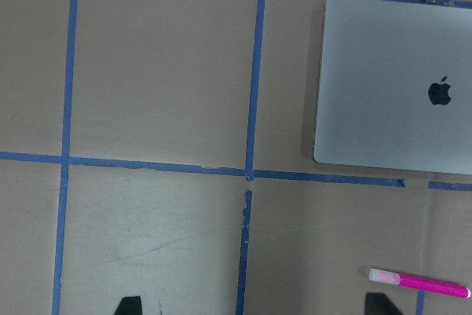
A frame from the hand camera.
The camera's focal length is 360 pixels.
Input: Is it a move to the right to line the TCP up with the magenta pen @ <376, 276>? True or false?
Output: True.
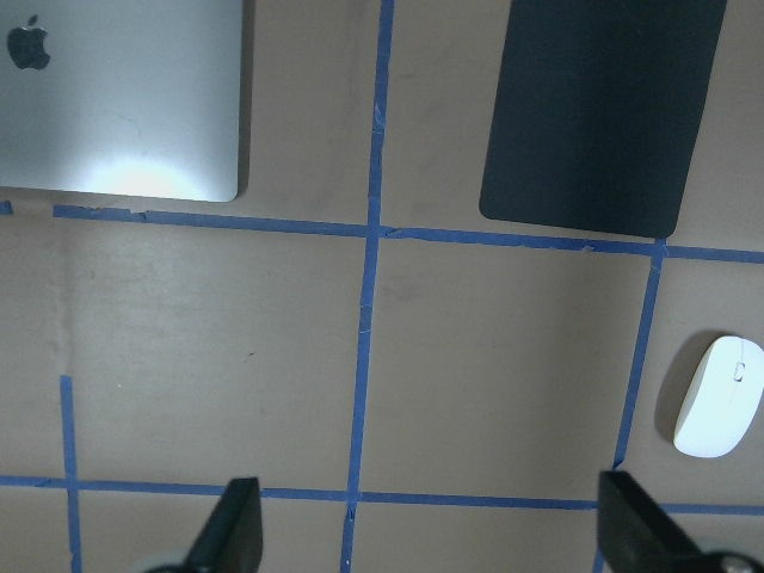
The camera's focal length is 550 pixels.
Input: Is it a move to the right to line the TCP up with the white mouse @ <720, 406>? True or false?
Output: True.
